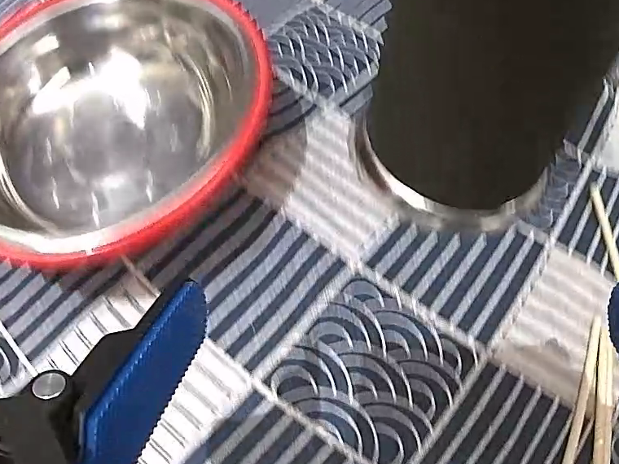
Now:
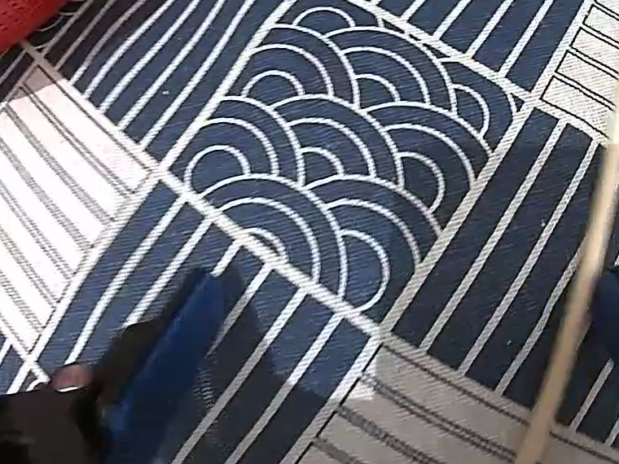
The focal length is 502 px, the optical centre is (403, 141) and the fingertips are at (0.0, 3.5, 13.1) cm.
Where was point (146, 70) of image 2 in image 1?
[238, 310]
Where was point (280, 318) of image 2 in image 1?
out of view
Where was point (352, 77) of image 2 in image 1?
[383, 340]
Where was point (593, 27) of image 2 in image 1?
[527, 306]
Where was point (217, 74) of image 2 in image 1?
[292, 323]
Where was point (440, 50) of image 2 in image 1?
[435, 323]
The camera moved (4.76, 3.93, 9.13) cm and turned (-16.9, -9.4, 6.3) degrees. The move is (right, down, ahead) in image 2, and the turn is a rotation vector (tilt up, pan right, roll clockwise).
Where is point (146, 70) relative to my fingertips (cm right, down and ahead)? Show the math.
In image 1: (238, 310)
Lens distortion: large, but it mostly cancels out here
With the camera's turn undone = (238, 310) rotated by (16.9, 9.4, -6.3) degrees = (342, 164)
Parallax in x = 342 - 146 = 196 px
Pixels from centre = 342 - 403 = -61 px
Depth = (focal length · move right - pixels from centre · move ahead) / parallax = (502 · 4.76 - (-61) · 9.13) / 196 = (2389.52 - (-556.93)) / 196 = 2946.45 / 196 = 15.0 cm
Right of the camera ≈ -8.5 cm
Down from the camera ≈ -2.4 cm
From the fingertips = (right, down, depth) - fingertips = (-8.5, -2.4, 15.0) - (0.0, 3.5, 13.1) = (-8.5, -5.9, 1.9) cm
Between the fingers? no
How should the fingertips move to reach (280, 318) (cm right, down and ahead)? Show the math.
In image 1: out of view, so can't triangulate
Estimated depth ≈ 11.6 cm
Right of the camera ≈ -3.0 cm
Down from the camera ≈ 4.4 cm
From the fingertips = (right, down, depth) - fingertips = (-3.0, 4.4, 11.6) - (0.0, 3.5, 13.1) = (-3.0, 0.9, -1.5) cm
Between the fingers? maybe
